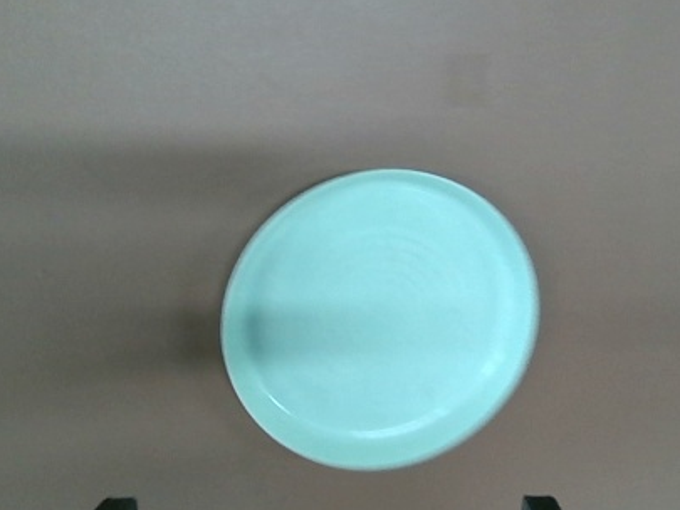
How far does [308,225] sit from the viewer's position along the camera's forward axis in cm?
36.6

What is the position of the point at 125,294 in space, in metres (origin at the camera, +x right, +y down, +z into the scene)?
(-0.117, 0.022, 0.362)

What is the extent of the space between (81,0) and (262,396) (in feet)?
0.76

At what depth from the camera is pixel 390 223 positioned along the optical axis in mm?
373

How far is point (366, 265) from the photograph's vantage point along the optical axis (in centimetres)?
37.9

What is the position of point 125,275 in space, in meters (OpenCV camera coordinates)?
(-0.116, 0.012, 0.359)

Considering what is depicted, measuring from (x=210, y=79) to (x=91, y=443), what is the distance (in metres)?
0.22

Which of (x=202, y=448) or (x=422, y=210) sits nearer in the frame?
(x=422, y=210)

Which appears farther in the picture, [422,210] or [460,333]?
[460,333]

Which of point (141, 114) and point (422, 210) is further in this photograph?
point (422, 210)

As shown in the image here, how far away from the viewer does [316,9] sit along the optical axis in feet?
1.10

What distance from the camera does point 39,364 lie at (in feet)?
1.20

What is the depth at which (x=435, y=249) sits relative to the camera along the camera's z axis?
381mm

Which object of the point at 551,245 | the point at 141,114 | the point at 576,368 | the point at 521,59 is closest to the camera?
the point at 141,114

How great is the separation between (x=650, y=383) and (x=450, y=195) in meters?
0.21

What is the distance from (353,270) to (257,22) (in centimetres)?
14.3

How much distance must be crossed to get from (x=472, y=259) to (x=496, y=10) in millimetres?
140

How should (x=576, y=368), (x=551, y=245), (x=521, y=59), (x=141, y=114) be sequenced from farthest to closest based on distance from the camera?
1. (x=576, y=368)
2. (x=551, y=245)
3. (x=521, y=59)
4. (x=141, y=114)

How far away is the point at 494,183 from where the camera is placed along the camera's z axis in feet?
1.24

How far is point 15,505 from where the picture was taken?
38.8 centimetres

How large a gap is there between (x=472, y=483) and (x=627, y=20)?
30.9cm

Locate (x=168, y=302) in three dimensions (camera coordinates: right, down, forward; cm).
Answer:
(-9.5, 2.7, 36.8)

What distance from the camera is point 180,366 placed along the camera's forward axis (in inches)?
14.97
